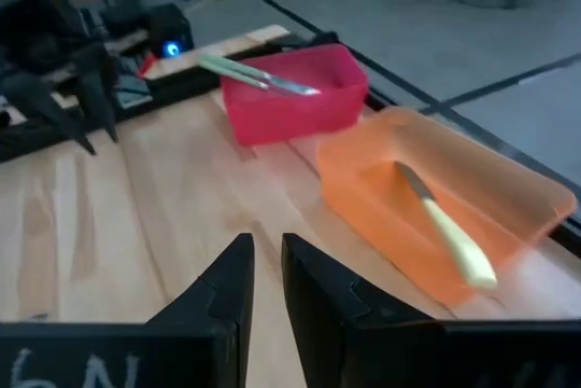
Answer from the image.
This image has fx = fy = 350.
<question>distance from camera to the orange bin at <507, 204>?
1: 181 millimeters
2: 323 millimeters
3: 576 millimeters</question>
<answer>2</answer>
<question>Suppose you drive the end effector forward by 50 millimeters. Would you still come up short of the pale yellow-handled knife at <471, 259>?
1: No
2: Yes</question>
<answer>2</answer>
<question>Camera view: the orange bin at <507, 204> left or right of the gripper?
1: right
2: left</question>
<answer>1</answer>
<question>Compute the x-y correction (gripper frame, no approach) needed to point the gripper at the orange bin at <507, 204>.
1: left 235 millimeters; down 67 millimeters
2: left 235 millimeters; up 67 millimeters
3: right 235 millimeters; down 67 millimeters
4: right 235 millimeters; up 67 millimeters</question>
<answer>3</answer>
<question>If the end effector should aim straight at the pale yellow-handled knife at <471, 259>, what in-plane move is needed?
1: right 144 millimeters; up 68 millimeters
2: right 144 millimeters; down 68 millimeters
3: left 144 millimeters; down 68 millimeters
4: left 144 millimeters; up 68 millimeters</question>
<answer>2</answer>
